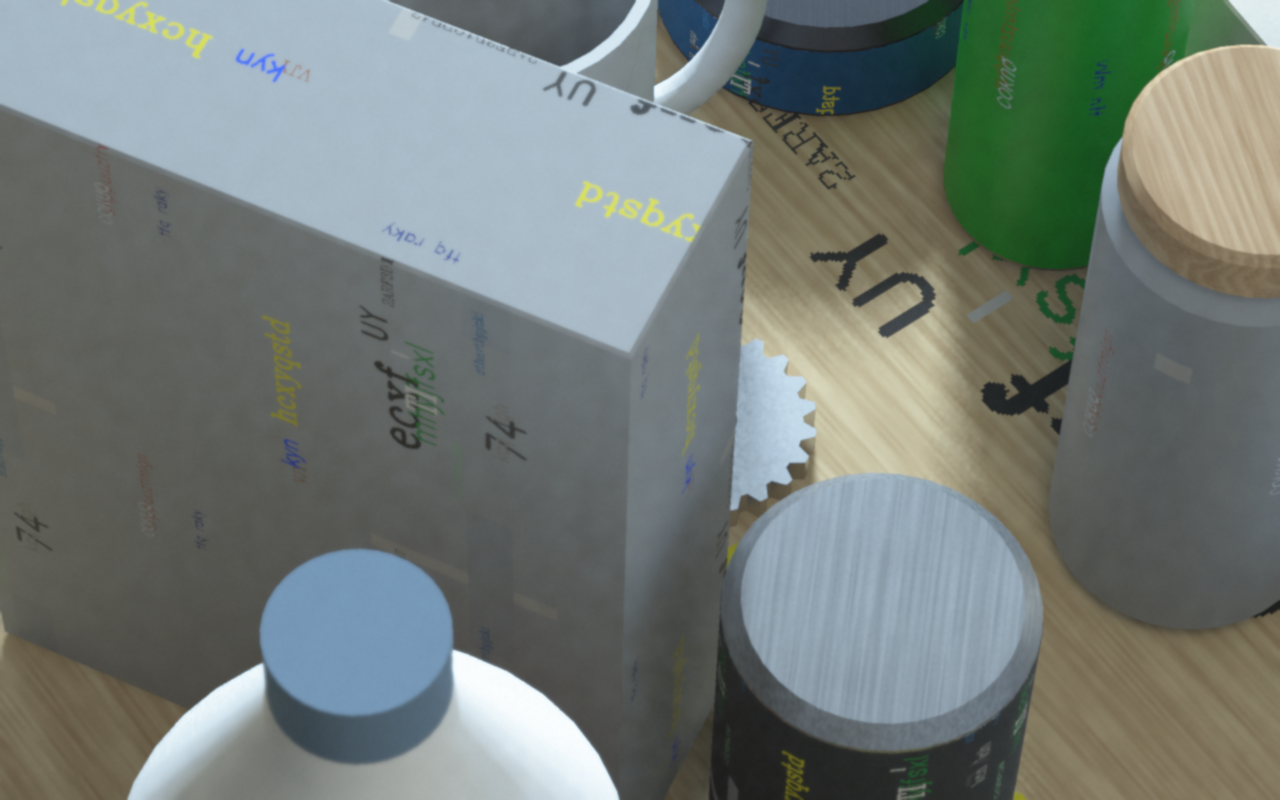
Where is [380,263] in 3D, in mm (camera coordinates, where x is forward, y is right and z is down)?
(890, -49, -26)

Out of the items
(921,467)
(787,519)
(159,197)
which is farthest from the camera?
(921,467)

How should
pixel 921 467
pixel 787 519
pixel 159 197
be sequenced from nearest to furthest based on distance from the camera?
pixel 159 197
pixel 787 519
pixel 921 467

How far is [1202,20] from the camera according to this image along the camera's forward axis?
3.747 ft

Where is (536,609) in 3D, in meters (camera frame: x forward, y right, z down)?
(0.971, -0.021, 0.043)

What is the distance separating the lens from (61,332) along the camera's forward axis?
0.97 metres

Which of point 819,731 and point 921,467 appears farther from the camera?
point 921,467

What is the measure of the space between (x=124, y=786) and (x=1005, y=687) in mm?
227

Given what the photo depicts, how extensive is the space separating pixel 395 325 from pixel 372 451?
5.0 cm

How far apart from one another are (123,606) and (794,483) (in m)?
0.17

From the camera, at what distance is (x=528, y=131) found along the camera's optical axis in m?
0.91

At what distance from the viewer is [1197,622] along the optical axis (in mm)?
1089

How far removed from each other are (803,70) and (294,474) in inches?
9.38

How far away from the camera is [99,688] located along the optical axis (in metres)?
1.08

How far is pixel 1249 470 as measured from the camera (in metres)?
1.03

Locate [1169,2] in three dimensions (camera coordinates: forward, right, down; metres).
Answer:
(1.070, 0.120, -0.090)

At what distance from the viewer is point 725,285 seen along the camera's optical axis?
930mm

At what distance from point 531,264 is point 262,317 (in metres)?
0.07

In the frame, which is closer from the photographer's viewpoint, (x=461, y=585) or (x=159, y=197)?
(x=159, y=197)

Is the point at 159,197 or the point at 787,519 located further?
the point at 787,519

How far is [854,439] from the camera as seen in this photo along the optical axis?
112.6 centimetres

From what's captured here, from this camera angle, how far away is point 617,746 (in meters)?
1.00

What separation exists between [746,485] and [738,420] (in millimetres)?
18
